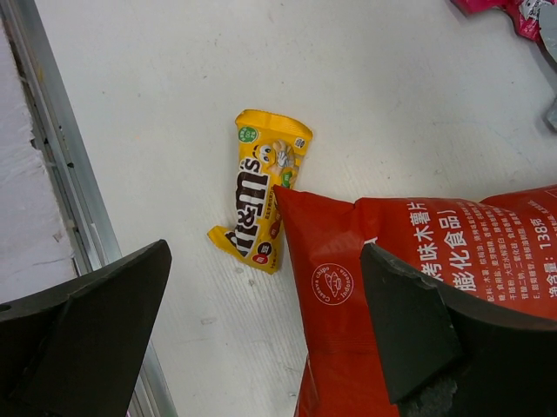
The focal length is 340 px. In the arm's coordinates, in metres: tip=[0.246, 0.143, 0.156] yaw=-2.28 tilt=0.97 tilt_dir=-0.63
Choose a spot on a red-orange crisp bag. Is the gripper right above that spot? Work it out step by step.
Red-orange crisp bag: at (492, 248)
Where the gripper would land: (284, 248)
Gap right in the image ≈ 0.119 m
Gap up in the image ≈ 0.001 m
Image right, in the arm's axes = (cos(yaw), sin(yaw)) = (cos(-2.28), sin(-2.28)) = (-0.651, -0.759)
Image up, in the arm's axes = (-sin(yaw), cos(yaw)) = (0.759, -0.651)
Move = gap right × image right + gap up × image up = 0.119 × (-0.651, -0.759) + 0.001 × (0.759, -0.651) = (-0.077, -0.091) m
Target = tip + move = (0.246, 0.143) + (-0.077, -0.091) = (0.169, 0.052) m
Length of the move = √((-0.077)² + (-0.091)²) = 0.119 m
Lined up (within 0.02 m)? 0.119 ≥ 0.02, so no
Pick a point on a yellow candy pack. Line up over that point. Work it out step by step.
Yellow candy pack: at (275, 141)
Where the gripper would land: (284, 248)
Gap right in the image ≈ -0.011 m
Gap up in the image ≈ 0.084 m
Image right, in the arm's axes = (cos(yaw), sin(yaw)) = (cos(-2.28), sin(-2.28)) = (-0.651, -0.759)
Image up, in the arm's axes = (-sin(yaw), cos(yaw)) = (0.759, -0.651)
Move = gap right × image right + gap up × image up = -0.011 × (-0.651, -0.759) + 0.084 × (0.759, -0.651) = (0.071, -0.046) m
Target = tip + move = (0.246, 0.143) + (0.071, -0.046) = (0.317, 0.097) m
Length of the move = √(0.071² + (-0.046)²) = 0.085 m
Lined up before the move (within 0.02 m)? 0.085 ≥ 0.02, so no
